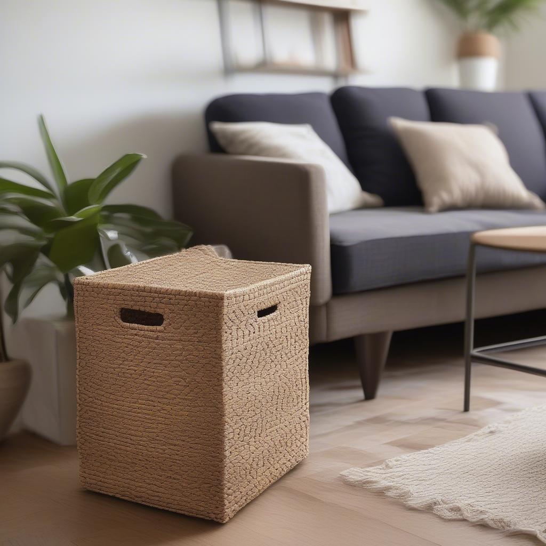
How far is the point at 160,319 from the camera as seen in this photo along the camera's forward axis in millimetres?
1778

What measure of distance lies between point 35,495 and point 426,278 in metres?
1.26

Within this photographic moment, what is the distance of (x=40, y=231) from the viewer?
209 centimetres

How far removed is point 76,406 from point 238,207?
776 millimetres

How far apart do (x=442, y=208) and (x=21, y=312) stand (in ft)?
4.86

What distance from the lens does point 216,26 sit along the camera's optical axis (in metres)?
2.90

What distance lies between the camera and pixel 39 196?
203 cm

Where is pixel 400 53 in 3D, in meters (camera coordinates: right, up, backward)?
(0.58, 1.00, -3.62)

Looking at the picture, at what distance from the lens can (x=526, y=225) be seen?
264cm

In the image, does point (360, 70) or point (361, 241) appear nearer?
point (361, 241)

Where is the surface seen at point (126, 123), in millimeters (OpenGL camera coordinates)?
(-486, 495, -2648)

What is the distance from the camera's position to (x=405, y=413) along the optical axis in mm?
2186

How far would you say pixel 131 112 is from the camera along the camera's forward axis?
2.66 metres

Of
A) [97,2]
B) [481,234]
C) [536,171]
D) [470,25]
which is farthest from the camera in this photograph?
[470,25]

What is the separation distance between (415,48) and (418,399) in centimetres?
197

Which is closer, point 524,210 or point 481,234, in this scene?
point 481,234

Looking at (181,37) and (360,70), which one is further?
(360,70)

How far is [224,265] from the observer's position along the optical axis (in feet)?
6.10

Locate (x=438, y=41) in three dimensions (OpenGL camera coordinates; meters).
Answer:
(0.79, 1.10, -3.79)

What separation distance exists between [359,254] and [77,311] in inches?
34.1

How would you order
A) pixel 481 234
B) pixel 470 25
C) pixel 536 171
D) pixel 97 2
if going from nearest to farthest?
1. pixel 481 234
2. pixel 97 2
3. pixel 536 171
4. pixel 470 25

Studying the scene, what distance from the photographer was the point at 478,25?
393cm

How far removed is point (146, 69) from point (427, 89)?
4.14 feet
